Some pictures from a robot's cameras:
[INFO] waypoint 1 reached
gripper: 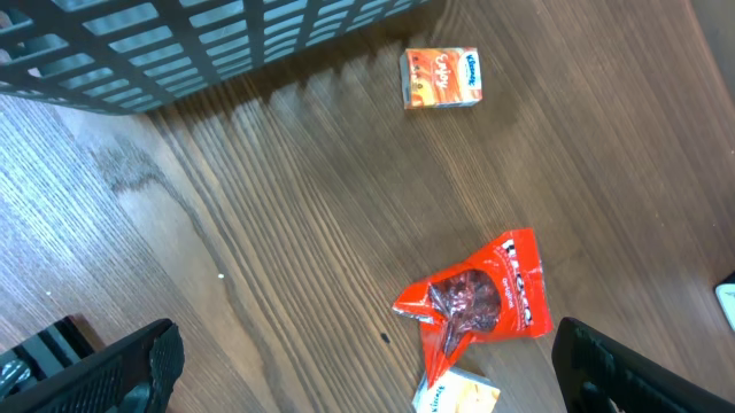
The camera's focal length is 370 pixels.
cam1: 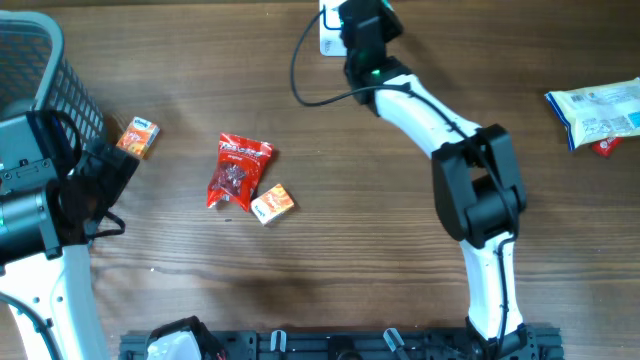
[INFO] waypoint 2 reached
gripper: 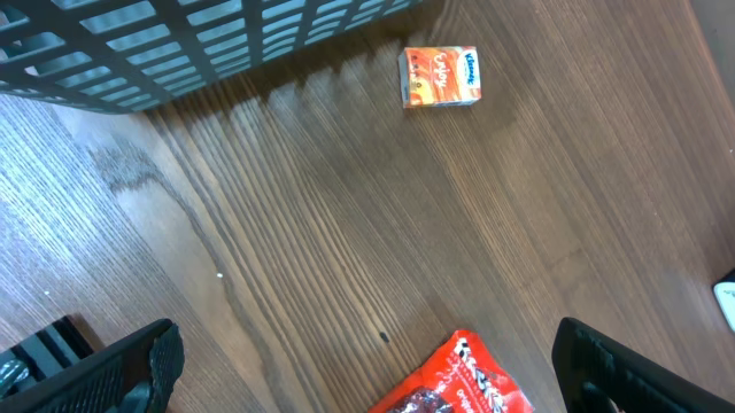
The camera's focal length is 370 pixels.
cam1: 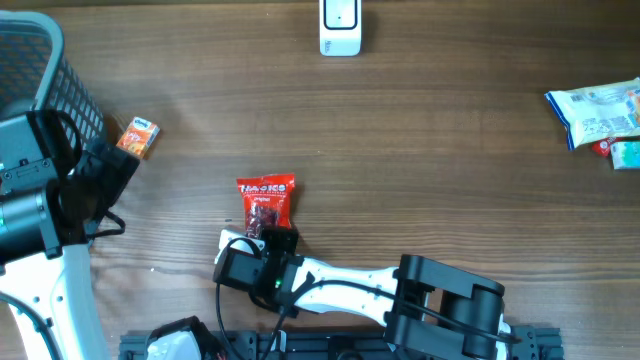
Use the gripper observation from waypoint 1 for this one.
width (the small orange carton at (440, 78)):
5.4 centimeters
